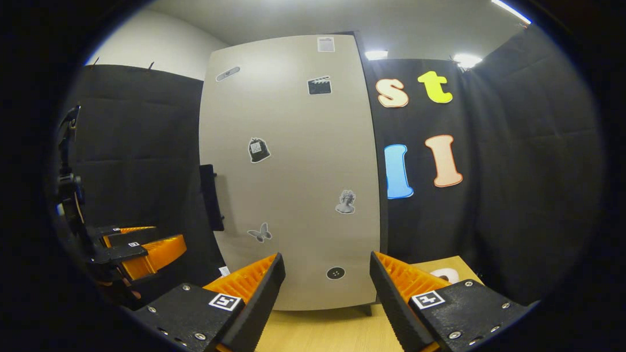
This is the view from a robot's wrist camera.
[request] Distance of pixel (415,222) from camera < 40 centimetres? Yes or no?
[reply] no
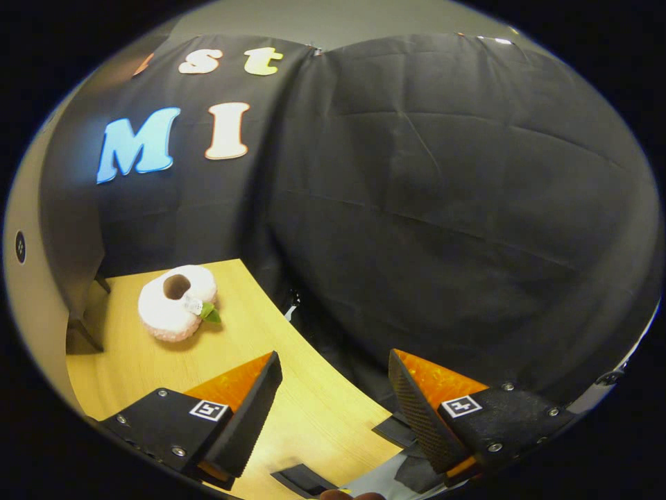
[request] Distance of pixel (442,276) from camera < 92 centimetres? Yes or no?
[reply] yes
